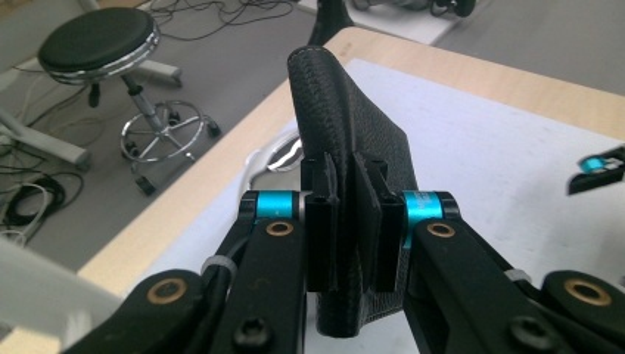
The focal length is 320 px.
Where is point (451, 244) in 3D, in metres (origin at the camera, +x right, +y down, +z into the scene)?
(0.030, 0.015, 0.068)

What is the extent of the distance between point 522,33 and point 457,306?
194.0 centimetres

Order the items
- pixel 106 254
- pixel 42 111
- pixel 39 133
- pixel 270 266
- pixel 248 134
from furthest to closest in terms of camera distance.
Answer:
pixel 42 111, pixel 39 133, pixel 248 134, pixel 106 254, pixel 270 266

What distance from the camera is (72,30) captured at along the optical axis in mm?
879

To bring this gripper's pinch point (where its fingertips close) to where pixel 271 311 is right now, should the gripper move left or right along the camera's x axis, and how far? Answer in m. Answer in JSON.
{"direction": "left", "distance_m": 0.017}

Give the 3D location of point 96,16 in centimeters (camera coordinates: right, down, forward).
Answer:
(-61.4, -45.5, 90.5)

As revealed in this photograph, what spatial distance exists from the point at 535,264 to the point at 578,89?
0.961ft

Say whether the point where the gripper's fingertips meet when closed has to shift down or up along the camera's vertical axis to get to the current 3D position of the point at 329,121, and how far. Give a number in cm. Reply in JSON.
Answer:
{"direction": "up", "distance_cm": 2.5}

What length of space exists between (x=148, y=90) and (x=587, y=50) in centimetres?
203.5

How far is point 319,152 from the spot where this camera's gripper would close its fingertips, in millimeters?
17

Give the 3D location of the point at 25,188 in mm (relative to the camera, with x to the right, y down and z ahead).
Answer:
(-1130, 47, 1253)

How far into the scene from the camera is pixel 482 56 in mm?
1454

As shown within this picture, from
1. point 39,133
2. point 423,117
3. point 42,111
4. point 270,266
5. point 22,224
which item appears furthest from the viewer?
point 42,111

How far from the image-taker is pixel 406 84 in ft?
1.46

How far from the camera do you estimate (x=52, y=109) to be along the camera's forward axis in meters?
1.56

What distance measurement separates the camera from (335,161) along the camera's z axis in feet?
0.35

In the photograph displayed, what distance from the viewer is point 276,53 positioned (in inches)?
64.32

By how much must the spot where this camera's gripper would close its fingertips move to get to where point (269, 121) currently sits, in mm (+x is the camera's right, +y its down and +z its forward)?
(-69, -82, 332)

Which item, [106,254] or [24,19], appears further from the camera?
[24,19]

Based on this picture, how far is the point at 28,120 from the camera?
1524 mm

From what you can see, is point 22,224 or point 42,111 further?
point 42,111

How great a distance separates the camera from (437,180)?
34.8 centimetres

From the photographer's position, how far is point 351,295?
0.324 feet

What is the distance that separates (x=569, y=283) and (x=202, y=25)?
2162 mm

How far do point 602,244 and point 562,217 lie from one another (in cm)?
3.6

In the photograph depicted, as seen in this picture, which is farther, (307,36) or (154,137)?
(307,36)

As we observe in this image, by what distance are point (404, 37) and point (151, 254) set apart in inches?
62.00
